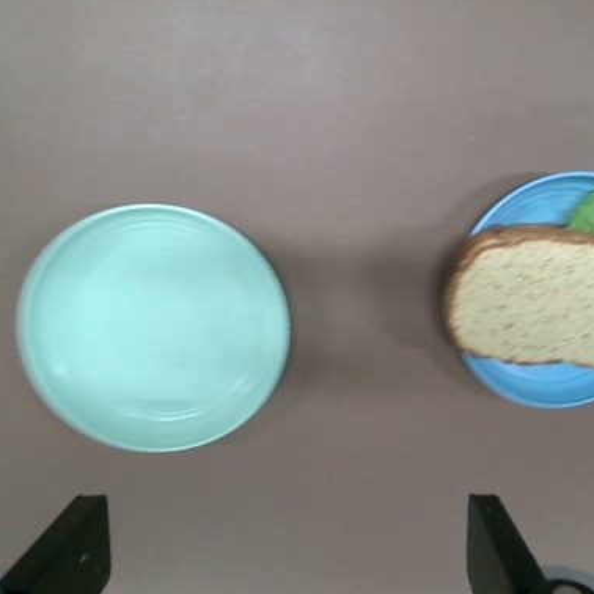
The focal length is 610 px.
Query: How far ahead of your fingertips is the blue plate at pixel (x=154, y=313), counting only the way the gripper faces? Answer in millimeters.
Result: Approx. 317 millimeters
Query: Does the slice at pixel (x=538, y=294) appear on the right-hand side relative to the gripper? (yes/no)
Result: Yes
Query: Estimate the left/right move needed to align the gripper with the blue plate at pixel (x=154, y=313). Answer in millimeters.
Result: 128 millimeters left
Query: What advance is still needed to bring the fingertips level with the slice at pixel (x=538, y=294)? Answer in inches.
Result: Approx. 12.2 inches
